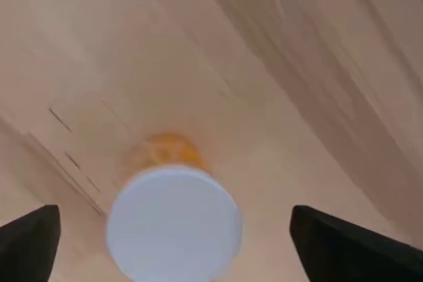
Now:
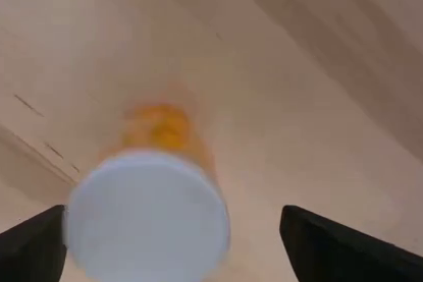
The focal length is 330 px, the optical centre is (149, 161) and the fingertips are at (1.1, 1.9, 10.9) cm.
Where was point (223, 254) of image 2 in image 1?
[233, 258]
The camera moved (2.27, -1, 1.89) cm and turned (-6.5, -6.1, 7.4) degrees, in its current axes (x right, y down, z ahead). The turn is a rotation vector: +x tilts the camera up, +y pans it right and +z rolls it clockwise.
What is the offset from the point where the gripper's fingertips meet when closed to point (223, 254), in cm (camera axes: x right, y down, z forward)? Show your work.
Match in image 1: (233, 258)
Lens distortion: small
Without the rotation = (233, 258) rotated by (6.5, 6.1, -7.4) degrees = (279, 207)
Disparity in x = 279 - 223 = 56 px
Pixels from centre = 279 - 149 = 130 px
Depth = (focal length * move right - pixels from centre * move ahead) / disparity = (330 * 2.27 - 130 * 1.89) / 56 = (749.1 - 245.7) / 56 = 503.4 / 56 = 9.0 cm
Right of the camera = (x - centre x) * depth / focal length = (223 - 149) * 9.0 / 330 = 2.0 cm
Down from the camera = (y - centre y) * depth / focal length = (254 - 161) * 9.0 / 330 = 2.5 cm
Offset = (right, down, depth) - fingertips = (2.0, 2.5, 9.0) - (1.1, 1.9, 10.9) = (0.9, 0.6, -1.9) cm
Is that point where the fingertips would close? yes
